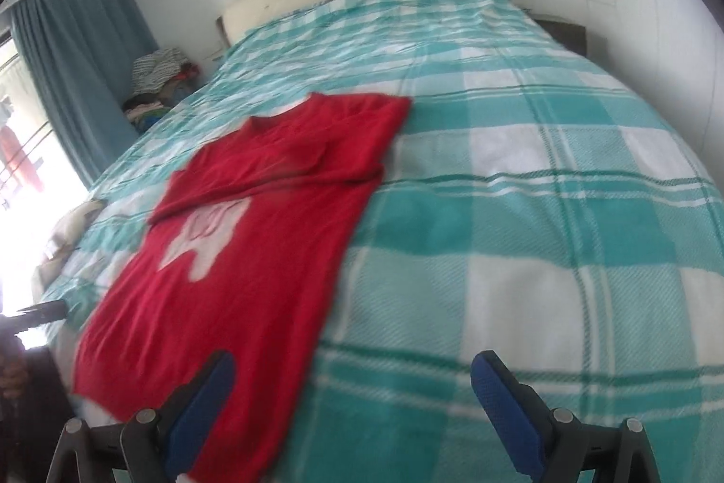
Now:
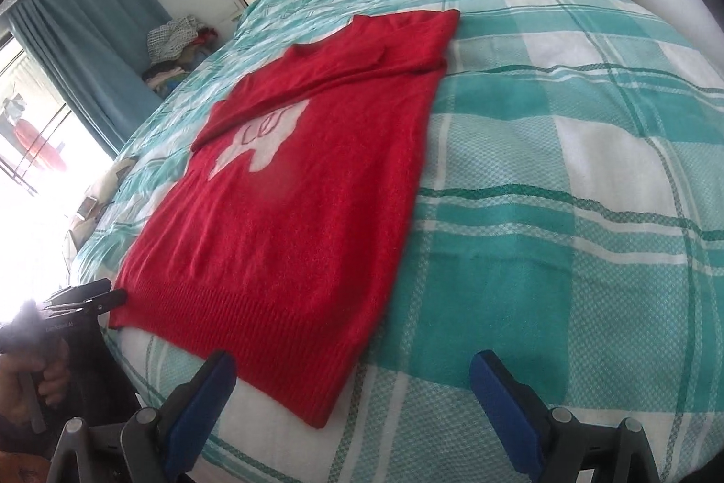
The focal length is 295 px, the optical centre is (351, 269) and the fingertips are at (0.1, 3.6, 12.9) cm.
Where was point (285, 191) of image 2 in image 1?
[214, 316]
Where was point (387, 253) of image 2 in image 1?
[285, 402]
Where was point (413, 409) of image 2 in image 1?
out of view
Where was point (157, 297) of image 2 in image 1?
[112, 384]
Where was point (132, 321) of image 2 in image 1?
[92, 395]
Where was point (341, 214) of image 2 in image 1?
[253, 357]
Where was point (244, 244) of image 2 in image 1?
[181, 359]
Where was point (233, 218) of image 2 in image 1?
[173, 329]
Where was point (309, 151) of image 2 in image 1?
[238, 273]
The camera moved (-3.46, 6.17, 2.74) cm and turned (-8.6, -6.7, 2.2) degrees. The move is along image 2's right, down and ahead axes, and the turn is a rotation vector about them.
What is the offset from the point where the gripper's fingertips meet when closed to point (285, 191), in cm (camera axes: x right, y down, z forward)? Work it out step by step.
Match in image 1: (214, 316)
Lens distortion: too large to triangulate
Estimated depth ≈ 19.7 cm
Right of the camera ≈ -4.6 cm
Down from the camera ≈ -5.4 cm
Offset = (right, down, depth) - fingertips = (-4.6, -5.4, 19.7) - (0.1, 3.6, 12.9) = (-4.7, -9.0, 6.8) cm
Between the fingers? no
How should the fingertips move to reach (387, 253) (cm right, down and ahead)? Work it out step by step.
Match in image 1: (285, 402)
Lens distortion: too large to triangulate
Estimated depth ≈ 14.7 cm
Right of the camera = (x - centre x) × depth / focal length = (387 - 351) × 14.7 / 295 = 1.8 cm
Down from the camera = (y - centre y) × depth / focal length = (253 - 269) × 14.7 / 295 = -0.8 cm
Offset = (right, down, depth) - fingertips = (1.8, -0.8, 14.7) - (0.1, 3.6, 12.9) = (1.7, -4.4, 1.8) cm
Between the fingers? no
